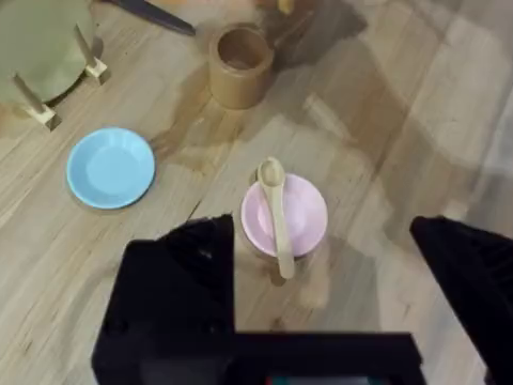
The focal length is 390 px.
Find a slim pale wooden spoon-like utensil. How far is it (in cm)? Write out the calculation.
Position in the image: (274, 214)
Endpoints: (269, 157), (281, 276)
Size in the image = sqrt((281 - 269)^2 + (276 - 157)^2) = 120 px
True size ≈ 11.0 cm
Depth = focal length * true size / size in the image = 390 * 11.0 / 120 = 35.8 cm
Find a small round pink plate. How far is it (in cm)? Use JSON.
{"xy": [298, 210], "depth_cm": 36.0}
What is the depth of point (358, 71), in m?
0.415
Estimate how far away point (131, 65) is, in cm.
40.0
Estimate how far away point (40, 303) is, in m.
0.328
